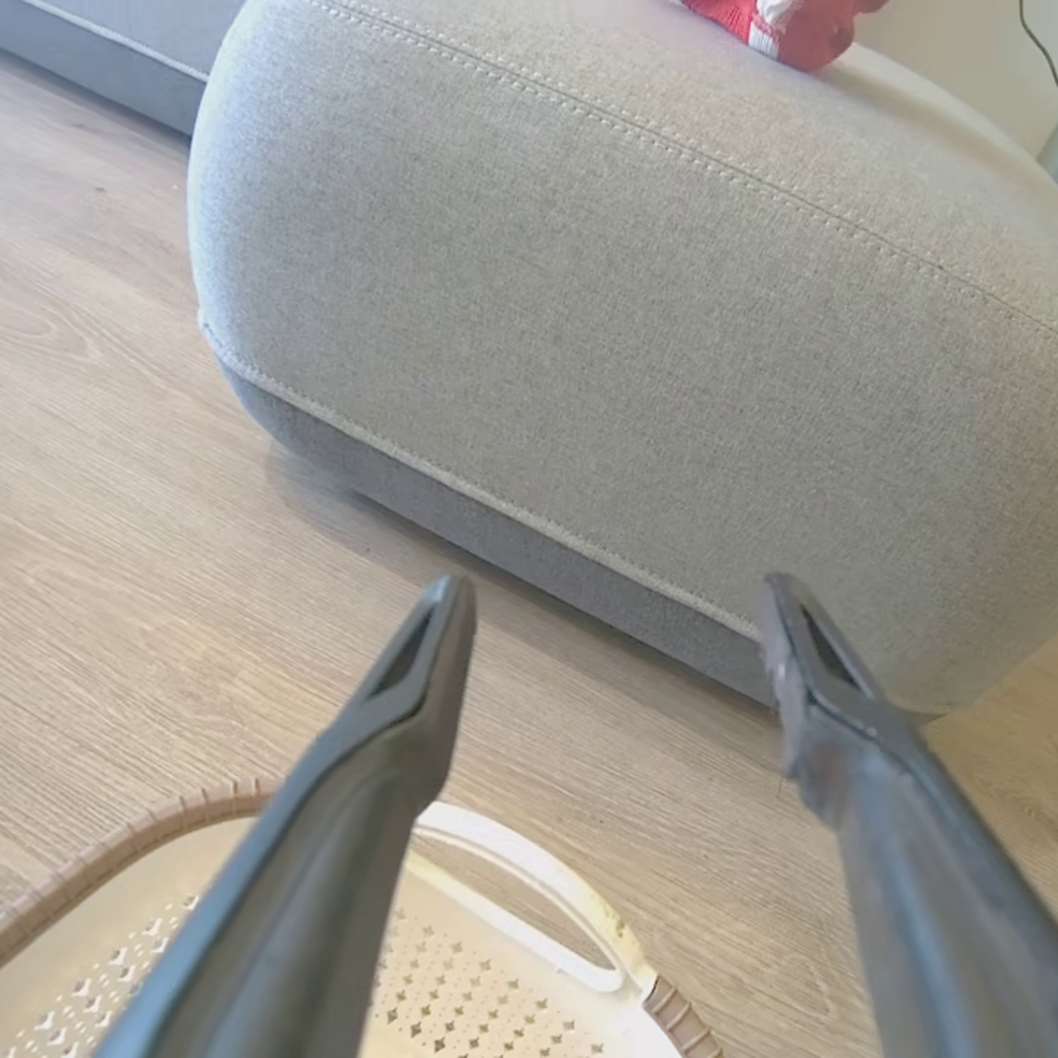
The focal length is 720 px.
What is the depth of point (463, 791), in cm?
41.9
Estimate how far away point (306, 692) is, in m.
0.436
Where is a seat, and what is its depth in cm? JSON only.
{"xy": [660, 296], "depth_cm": 34.7}
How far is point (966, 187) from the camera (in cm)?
35.2
